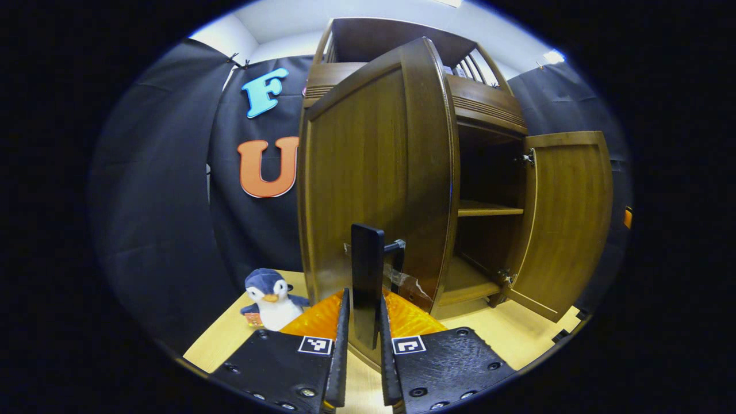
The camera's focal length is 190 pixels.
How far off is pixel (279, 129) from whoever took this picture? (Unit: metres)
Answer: The camera is 0.672 metres from pixel (279, 129).
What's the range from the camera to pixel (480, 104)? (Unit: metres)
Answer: 0.290 metres from the camera.
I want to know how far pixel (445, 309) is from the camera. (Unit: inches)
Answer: Approximately 17.4 inches.
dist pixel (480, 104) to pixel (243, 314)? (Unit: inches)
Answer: About 30.2 inches apart.
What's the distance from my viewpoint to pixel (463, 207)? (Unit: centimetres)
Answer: About 37.9 centimetres from the camera.
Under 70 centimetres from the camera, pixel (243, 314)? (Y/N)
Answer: Y.
